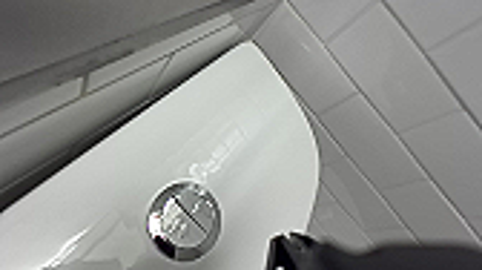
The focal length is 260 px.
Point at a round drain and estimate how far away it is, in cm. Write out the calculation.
Position in the image: (185, 213)
Endpoints: (159, 196), (211, 249)
Span in the image = √((211 - 159)² + (249 - 196)²) = 74 px
Actual span ≈ 6.0 cm
Depth = focal length · actual span / span in the image = 260 · 6.0 / 74 = 21.1 cm
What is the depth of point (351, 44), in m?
0.317
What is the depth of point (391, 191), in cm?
39.3
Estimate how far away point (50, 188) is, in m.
0.168
